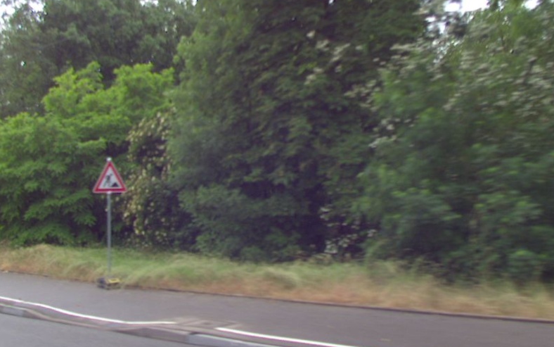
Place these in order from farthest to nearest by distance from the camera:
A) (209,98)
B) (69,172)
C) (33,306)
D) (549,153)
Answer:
(69,172), (209,98), (33,306), (549,153)

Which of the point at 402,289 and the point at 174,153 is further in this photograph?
the point at 174,153

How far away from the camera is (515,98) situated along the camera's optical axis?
47.7 ft

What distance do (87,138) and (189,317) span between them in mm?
14928

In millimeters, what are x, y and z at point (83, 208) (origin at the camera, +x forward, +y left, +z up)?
(24501, 6902, -1209)

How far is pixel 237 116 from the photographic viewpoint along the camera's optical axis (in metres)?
19.4

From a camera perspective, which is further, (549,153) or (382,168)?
(382,168)

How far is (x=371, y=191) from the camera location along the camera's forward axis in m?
17.3

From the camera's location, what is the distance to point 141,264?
65.0ft

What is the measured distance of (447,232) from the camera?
45.7 ft

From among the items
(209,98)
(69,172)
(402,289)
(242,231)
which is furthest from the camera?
(69,172)

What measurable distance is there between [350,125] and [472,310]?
8764 mm

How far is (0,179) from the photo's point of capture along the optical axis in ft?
79.2

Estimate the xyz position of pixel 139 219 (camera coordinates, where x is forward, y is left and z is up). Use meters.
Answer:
(26.37, 5.26, -1.71)

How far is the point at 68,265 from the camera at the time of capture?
18.7 metres

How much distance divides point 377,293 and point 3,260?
15092 millimetres

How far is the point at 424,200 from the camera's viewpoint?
13.4 m

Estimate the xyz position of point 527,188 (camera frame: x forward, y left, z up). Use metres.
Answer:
(13.87, -4.77, -0.30)

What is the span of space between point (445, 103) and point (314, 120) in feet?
15.3

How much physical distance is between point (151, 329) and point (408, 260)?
644 centimetres

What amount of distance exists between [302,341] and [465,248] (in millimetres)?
5313

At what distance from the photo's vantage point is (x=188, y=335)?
33.5ft

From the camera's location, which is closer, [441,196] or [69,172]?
[441,196]
